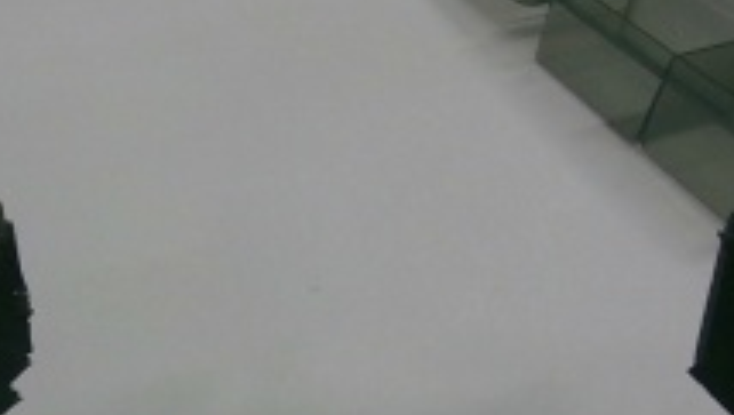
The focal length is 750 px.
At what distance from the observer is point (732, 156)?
25.5 cm

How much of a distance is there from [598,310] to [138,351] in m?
0.136

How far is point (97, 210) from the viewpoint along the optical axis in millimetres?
238

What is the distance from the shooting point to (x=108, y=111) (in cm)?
27.4

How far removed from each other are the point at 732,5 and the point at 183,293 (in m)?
0.230

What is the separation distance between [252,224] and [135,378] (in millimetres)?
66

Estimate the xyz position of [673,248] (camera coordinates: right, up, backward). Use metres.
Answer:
(0.099, -0.014, -0.254)

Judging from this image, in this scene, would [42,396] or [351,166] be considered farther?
[351,166]

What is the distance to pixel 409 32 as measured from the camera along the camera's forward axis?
1.091ft

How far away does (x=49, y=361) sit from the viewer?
196 mm

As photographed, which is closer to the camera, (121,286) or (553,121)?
(121,286)

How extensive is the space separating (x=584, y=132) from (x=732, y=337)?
0.212 metres

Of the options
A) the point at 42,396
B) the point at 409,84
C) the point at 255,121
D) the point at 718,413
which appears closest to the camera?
the point at 42,396

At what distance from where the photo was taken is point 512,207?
26.0 centimetres

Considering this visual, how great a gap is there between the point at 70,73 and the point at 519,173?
178mm

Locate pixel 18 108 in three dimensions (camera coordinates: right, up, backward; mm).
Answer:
(-132, 38, -270)

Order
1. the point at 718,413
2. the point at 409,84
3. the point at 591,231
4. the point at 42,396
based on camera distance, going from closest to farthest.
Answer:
1. the point at 42,396
2. the point at 718,413
3. the point at 591,231
4. the point at 409,84

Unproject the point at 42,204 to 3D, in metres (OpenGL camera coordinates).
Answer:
(-0.107, 0.001, -0.237)

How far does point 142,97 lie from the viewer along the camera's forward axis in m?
0.282

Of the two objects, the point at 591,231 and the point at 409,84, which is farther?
the point at 409,84

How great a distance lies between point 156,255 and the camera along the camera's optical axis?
22.7 cm

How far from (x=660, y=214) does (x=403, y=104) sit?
10.0 cm

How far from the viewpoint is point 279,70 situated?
30.2 centimetres
